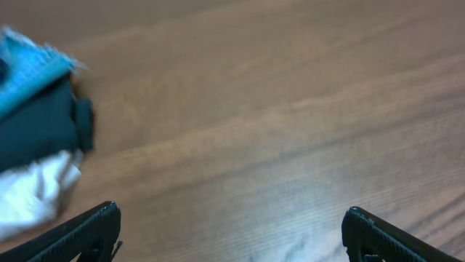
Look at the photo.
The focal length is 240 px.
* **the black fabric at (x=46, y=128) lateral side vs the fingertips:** Left.
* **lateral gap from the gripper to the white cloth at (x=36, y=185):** 21.0 cm to the left.
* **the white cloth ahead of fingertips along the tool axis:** 12.7 cm.
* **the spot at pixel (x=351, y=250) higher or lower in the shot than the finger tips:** Lower.
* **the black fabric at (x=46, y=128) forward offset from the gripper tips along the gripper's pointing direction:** 17.0 cm.
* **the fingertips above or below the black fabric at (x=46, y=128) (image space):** Below.
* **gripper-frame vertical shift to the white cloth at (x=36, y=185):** 8.9 cm down.
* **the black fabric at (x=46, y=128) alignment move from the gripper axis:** 21.4 cm to the left, 4.2 cm down.
